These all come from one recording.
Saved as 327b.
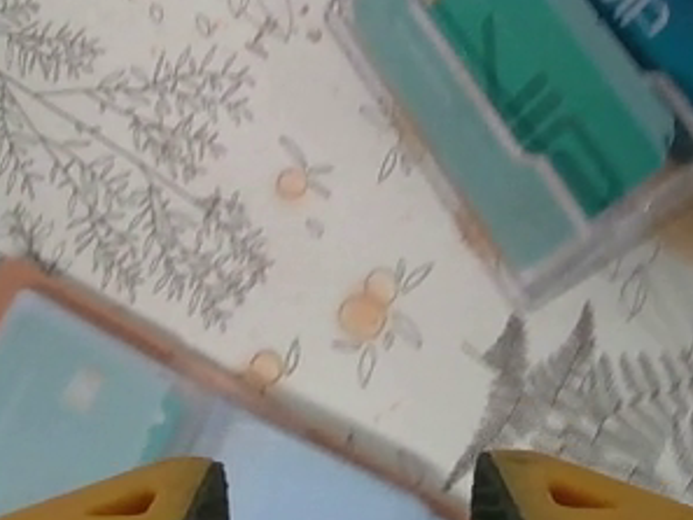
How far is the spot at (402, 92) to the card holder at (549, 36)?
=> 5.0 centimetres.
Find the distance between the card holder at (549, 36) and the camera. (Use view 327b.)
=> 21.4 centimetres.
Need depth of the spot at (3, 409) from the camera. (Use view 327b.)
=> 25.7 centimetres.
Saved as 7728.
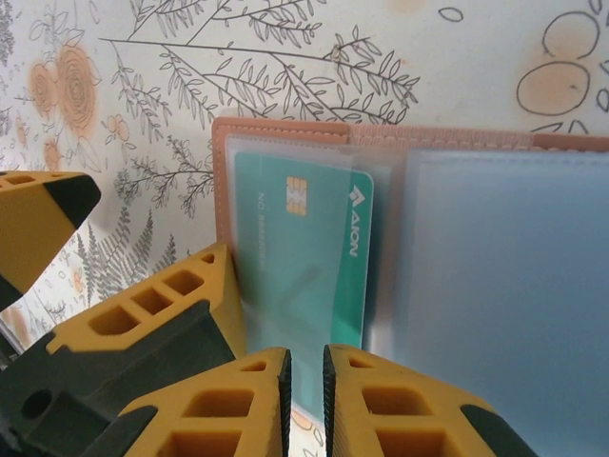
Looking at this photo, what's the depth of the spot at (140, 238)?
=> 18.8 centimetres.
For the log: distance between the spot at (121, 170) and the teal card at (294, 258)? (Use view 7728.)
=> 11.7 centimetres.
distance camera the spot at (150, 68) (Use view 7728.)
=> 15.6 centimetres.
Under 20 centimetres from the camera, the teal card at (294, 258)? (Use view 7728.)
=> Yes.
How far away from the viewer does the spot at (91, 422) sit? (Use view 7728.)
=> 8.9 centimetres.
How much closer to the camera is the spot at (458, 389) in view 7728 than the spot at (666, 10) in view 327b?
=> 13.9 centimetres.
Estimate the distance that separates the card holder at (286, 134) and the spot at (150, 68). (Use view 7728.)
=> 7.8 centimetres.
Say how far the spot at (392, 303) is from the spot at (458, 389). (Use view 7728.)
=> 4.0 centimetres.
